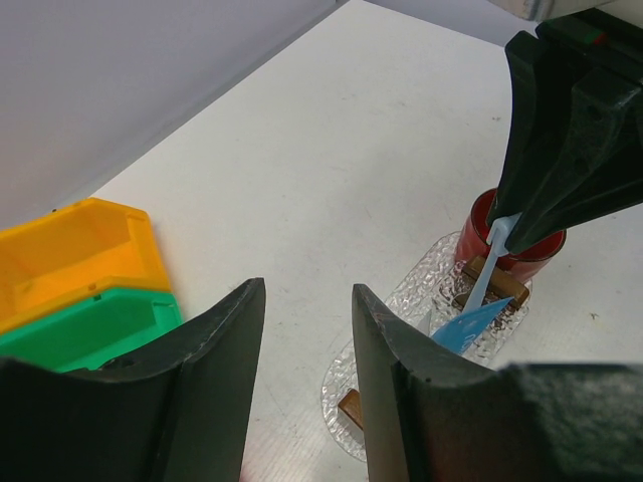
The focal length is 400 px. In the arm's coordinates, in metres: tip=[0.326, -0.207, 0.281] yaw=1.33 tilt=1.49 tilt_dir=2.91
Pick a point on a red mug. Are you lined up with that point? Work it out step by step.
Red mug: pixel (523, 265)
Spot straight below the gripper: (324, 425)
Gap right in the picture ≈ 0.184 m
Gap up in the picture ≈ 0.122 m
Picture right, in the arm's axes = (cos(yaw), sin(yaw)) = (cos(1.33), sin(1.33)) = (0.238, 0.971)
Picture up, in the arm's axes = (-sin(yaw), cos(yaw)) = (-0.971, 0.238)
Move = gap right * picture right + gap up * picture up = 0.184 * (0.238, 0.971) + 0.122 * (-0.971, 0.238) = (-0.075, 0.208) m
Target = tip + move = (0.326, -0.207) + (-0.075, 0.208) = (0.251, 0.001) m
Length of the move = sqrt((-0.075)^2 + 0.208^2) = 0.221 m
Lined up (within 0.02 m)? 0.221 >= 0.02, so no
